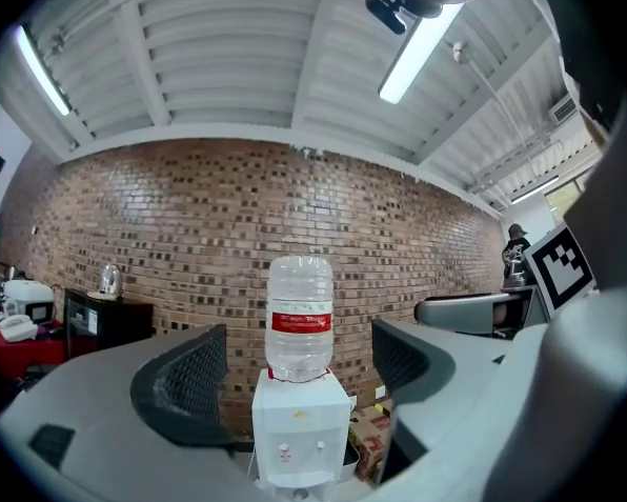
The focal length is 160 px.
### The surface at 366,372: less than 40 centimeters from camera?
no

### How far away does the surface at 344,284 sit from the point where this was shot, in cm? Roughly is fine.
Its depth is about 108 centimeters.

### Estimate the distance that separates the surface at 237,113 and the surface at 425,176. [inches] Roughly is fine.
My estimate is 94 inches.

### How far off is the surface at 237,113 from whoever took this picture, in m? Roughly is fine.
Around 1.22 meters.

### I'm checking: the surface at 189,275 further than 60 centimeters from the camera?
yes

